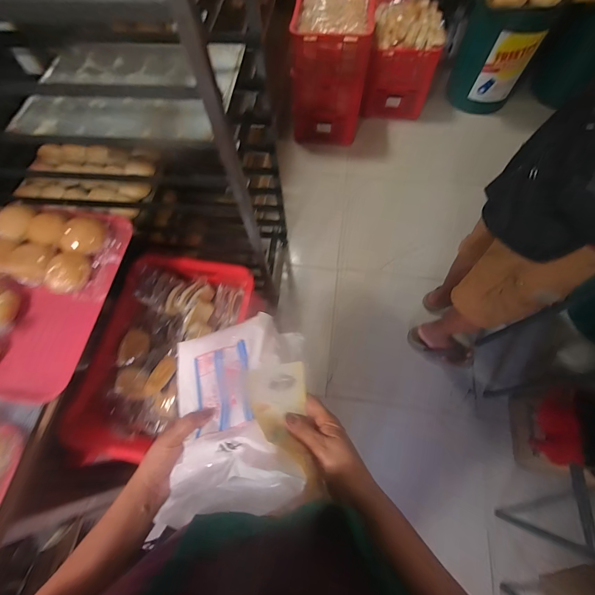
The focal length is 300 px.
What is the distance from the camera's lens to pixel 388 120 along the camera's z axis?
5.569 ft

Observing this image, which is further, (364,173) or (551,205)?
(364,173)

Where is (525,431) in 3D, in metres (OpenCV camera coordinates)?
(0.774, 0.456, 1.019)

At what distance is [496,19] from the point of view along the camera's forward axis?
136.4cm

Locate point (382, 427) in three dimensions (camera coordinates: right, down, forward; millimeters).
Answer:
(342, 525, 1207)

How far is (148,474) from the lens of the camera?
0.368 m

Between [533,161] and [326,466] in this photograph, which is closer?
[326,466]

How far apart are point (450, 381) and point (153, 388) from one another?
1.049 m

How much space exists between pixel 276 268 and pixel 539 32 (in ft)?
5.168

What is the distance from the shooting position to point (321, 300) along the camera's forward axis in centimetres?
136.5

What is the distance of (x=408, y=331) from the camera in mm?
1254

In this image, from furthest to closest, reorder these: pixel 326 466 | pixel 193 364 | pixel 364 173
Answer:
pixel 364 173
pixel 193 364
pixel 326 466

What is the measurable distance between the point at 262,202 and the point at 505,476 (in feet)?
4.756

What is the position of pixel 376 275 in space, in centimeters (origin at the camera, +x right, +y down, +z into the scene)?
(37.0, -10.4, 140.4)

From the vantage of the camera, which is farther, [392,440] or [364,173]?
[364,173]

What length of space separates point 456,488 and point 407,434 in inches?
8.92

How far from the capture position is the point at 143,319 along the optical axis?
88.0 cm

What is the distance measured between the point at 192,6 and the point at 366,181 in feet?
4.517

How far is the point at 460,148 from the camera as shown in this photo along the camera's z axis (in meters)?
1.573

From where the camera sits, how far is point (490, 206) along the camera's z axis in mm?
675

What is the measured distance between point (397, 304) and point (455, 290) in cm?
45.7

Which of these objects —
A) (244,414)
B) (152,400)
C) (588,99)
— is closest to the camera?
(244,414)

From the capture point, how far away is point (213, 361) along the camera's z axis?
433 mm
